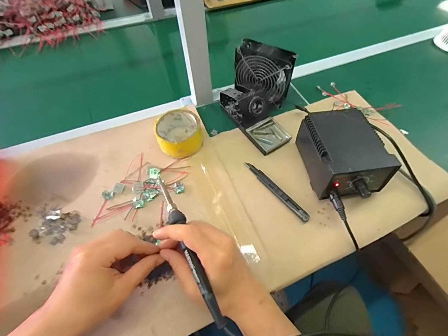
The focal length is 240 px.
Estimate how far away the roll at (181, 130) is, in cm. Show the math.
Edge pixels: (178, 108), (178, 159)
True span across the view ≈ 9.9 cm
Apparent span = 159 − 108 = 51 px
Distance = focal length × true span / apparent span = 240 × 9.9 / 51 = 46.6 cm
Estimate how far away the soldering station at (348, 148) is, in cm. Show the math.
Edge pixels: (302, 160), (398, 160)
True span across the view ≈ 17.2 cm
Apparent span = 398 − 302 = 96 px
Distance = focal length × true span / apparent span = 240 × 17.2 / 96 = 43.0 cm
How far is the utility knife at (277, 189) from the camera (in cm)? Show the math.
Edge pixels: (247, 162), (308, 220)
True span across the view ≈ 15.0 cm
Apparent span = √((308 − 247)² + (220 − 162)²) = 84 px
Distance = focal length × true span / apparent span = 240 × 15.0 / 84 = 42.9 cm
